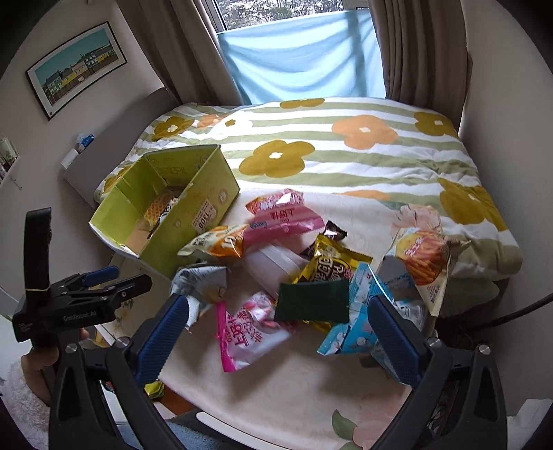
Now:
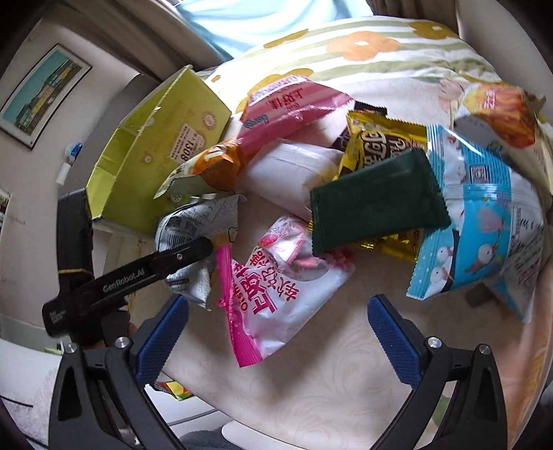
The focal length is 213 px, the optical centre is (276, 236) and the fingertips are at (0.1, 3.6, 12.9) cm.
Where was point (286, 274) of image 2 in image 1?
[257, 327]
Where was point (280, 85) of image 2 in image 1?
[280, 199]
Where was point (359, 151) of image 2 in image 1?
[314, 269]
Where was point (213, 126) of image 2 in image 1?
[224, 201]
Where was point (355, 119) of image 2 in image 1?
[321, 241]
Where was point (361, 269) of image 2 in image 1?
[299, 333]
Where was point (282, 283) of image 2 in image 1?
[254, 332]
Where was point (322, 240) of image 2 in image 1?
[280, 314]
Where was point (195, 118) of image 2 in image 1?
[214, 194]
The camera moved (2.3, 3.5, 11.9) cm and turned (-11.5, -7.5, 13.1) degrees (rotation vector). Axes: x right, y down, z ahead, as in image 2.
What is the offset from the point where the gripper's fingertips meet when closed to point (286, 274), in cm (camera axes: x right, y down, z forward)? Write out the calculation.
In image 1: (257, 327)
Lens distortion: small
With the camera's turn undone = (257, 327) rotated by (11.5, 7.5, -13.1) degrees = (300, 279)
Shift in x = 300 − 286 = 14 px
Pixels from centre = 300 − 276 = 24 px
Depth = (focal length × move right − pixels from centre × move ahead) ÷ shift = (213 × 2.3 − 24 × 11.9) ÷ 14 = (489.9 − 285.6) ÷ 14 = 204.3 ÷ 14 = 14.6 cm
Right of the camera = (x − centre x) × depth ÷ focal length = (286 − 276) × 14.6 ÷ 213 = 0.7 cm
Down from the camera = (y − centre y) × depth ÷ focal length = (274 − 236) × 14.6 ÷ 213 = 2.6 cm
From the fingertips = (right, down, depth) − fingertips = (0.7, 2.6, 14.6) − (0.1, 3.6, 12.9) = (0.6, -1.0, 1.7) cm
Between the fingers? no
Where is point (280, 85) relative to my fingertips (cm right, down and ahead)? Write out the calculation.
In image 1: (280, 199)
Lens distortion: too large to triangulate
Estimated depth ≈ 17.7 cm
Right of the camera ≈ 0.3 cm
Down from the camera ≈ -15.4 cm
From the fingertips = (right, down, depth) − fingertips = (0.3, -15.4, 17.7) − (0.1, 3.6, 12.9) = (0.2, -19.0, 4.8) cm
Between the fingers? no
